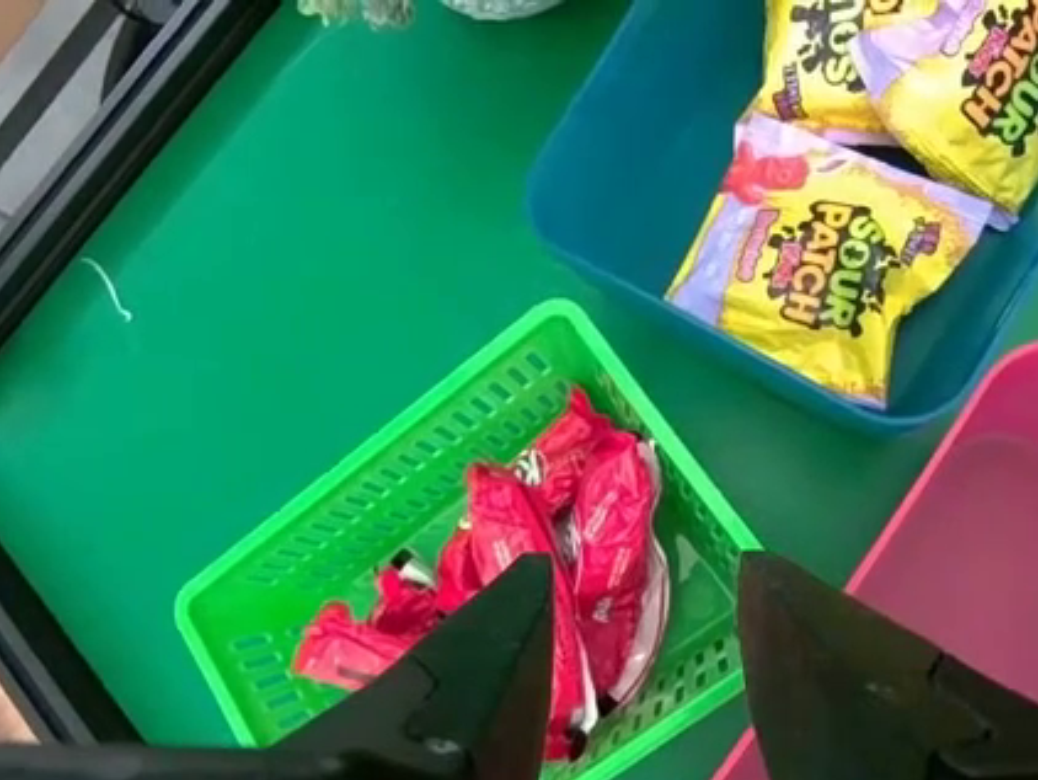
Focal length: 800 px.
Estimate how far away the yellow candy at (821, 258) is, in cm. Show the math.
True span ~ 6.9 cm
Edges: (712, 211), (918, 300)
Span in pixels = sqrt((918 - 712)**2 + (300 - 211)**2) = 224 px
Depth = focal length * true span / span in pixels = 800 * 6.9 / 224 = 24.6 cm
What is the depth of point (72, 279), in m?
0.340
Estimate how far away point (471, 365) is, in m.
0.224
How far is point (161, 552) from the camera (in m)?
0.311
